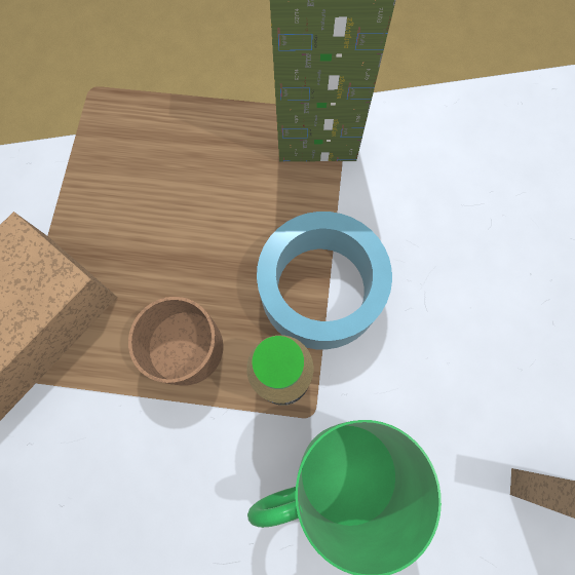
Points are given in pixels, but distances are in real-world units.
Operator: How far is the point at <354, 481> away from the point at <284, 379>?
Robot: about 15.0 cm
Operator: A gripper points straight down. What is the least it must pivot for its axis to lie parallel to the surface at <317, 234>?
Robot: about 0 degrees
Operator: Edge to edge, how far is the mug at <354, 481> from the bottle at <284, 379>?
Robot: about 2.7 cm
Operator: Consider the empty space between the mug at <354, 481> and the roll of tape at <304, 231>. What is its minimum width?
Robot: about 6.0 cm
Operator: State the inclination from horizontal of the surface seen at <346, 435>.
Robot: about 0 degrees
